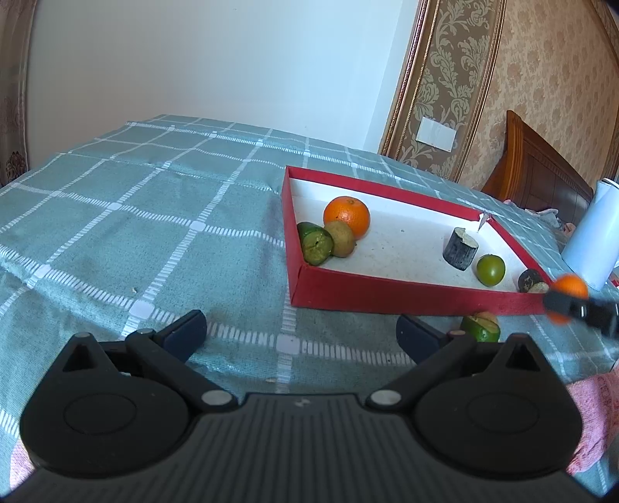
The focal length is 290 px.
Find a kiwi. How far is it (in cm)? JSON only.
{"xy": [341, 238], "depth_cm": 22.7}
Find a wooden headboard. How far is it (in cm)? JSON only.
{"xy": [542, 170], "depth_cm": 107.1}
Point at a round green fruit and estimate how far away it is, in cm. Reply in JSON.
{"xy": [490, 270], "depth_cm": 25.4}
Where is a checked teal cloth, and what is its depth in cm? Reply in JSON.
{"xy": [155, 217], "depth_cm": 23.3}
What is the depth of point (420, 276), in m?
0.25
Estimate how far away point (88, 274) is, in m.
0.15
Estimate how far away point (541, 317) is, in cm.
23.7
